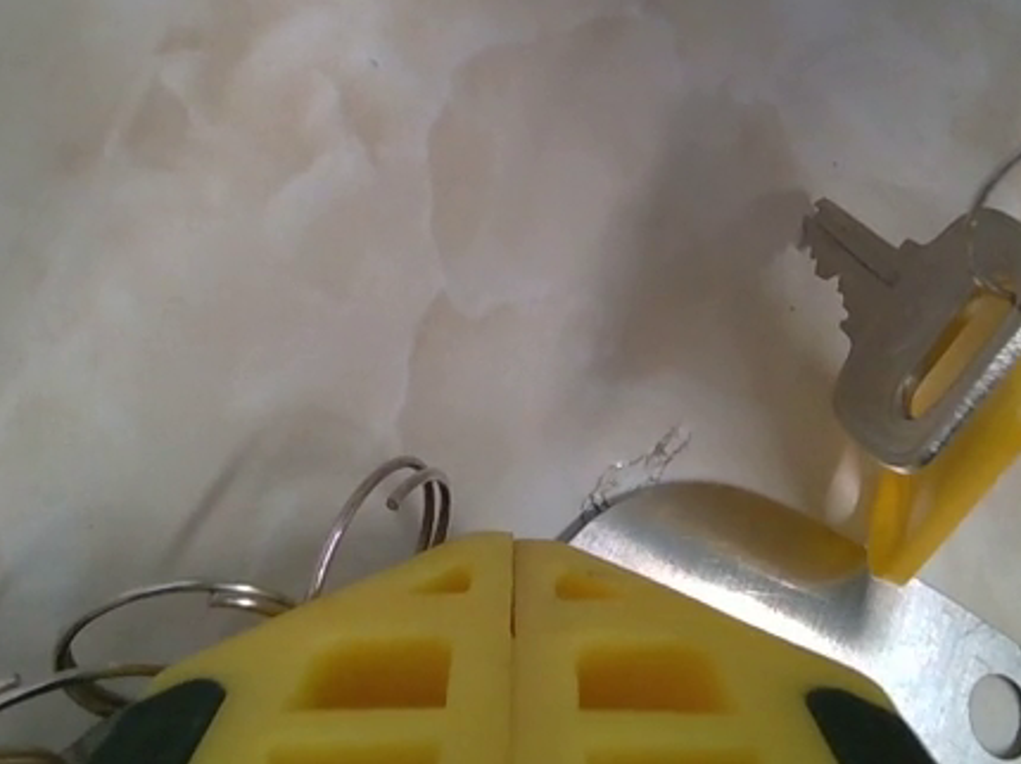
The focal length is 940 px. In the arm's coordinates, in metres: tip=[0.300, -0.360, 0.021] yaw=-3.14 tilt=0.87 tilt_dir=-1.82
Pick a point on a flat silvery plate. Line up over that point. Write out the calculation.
Flat silvery plate: at (903, 618)
Spot straight below the gripper: (497, 587)
Gap right in the image ≈ 0.050 m
Gap up in the image ≈ -0.003 m
Image right, in the arm's axes = (cos(yaw), sin(yaw)) = (cos(-3.14), sin(-3.14)) = (-1.000, -0.002)
Image up, in the arm's axes = (-sin(yaw), cos(yaw)) = (0.002, -1.000)
Move = gap right · image right + gap up · image up = 0.050 · (-1.000, -0.002) + (-0.003) · (0.002, -1.000) = (-0.050, 0.003) m
New position = tip + move = (0.300, -0.360) + (-0.050, 0.003) = (0.250, -0.357) m
Length of the move = √((-0.050)² + 0.003²) = 0.050 m
Lined up to begin with (within 0.02 m)? 0.050 ≥ 0.02, so no
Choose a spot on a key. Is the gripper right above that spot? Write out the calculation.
Key: at (939, 333)
Spot straight below the gripper: (497, 587)
Gap right in the image ≈ 0.034 m
Gap up in the image ≈ 0.022 m
Image right, in the arm's axes = (cos(yaw), sin(yaw)) = (cos(-3.14), sin(-3.14)) = (-1.000, -0.002)
Image up, in the arm's axes = (-sin(yaw), cos(yaw)) = (0.002, -1.000)
Move = gap right · image right + gap up · image up = 0.034 · (-1.000, -0.002) + 0.022 · (0.002, -1.000) = (-0.034, -0.022) m
New position = tip + move = (0.300, -0.360) + (-0.034, -0.022) = (0.266, -0.382) m
Length of the move = √((-0.034)² + (-0.022)²) = 0.040 m
Lined up (within 0.02 m)? 0.040 ≥ 0.02, so no
